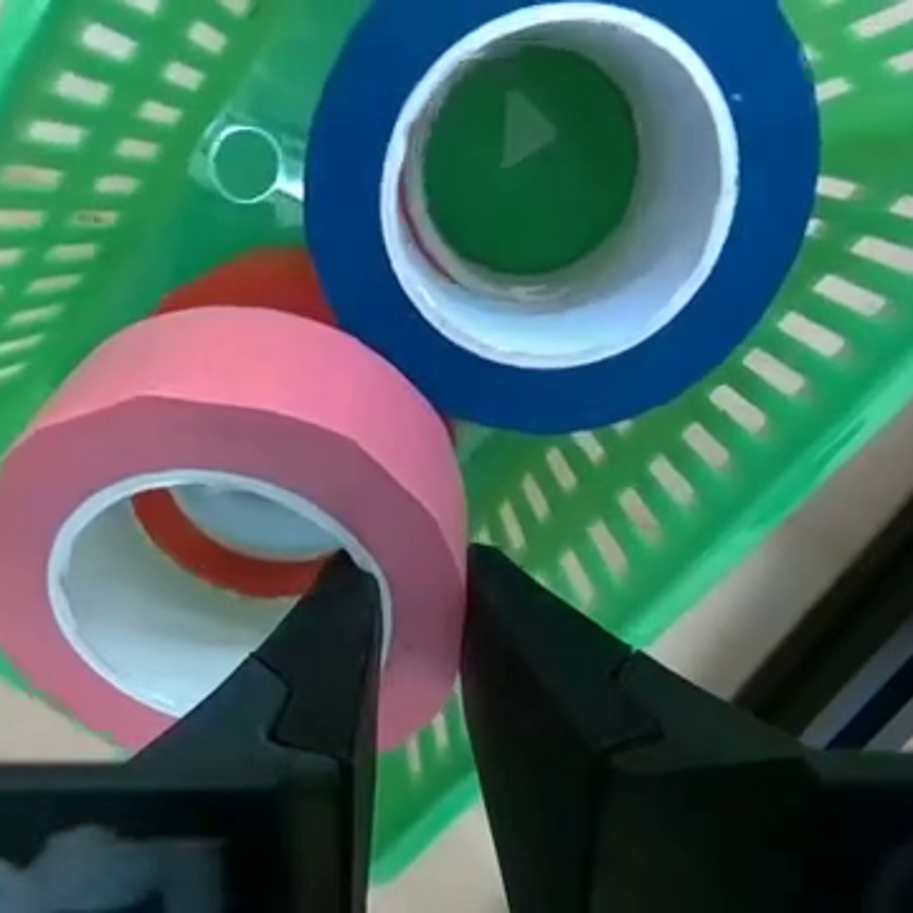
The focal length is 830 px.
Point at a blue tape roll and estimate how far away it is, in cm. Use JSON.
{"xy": [556, 394], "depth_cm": 10.9}
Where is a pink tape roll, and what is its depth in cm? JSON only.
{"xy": [237, 396], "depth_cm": 8.9}
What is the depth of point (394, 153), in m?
0.10
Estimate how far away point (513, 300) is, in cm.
12.6
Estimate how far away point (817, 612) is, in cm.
17.7
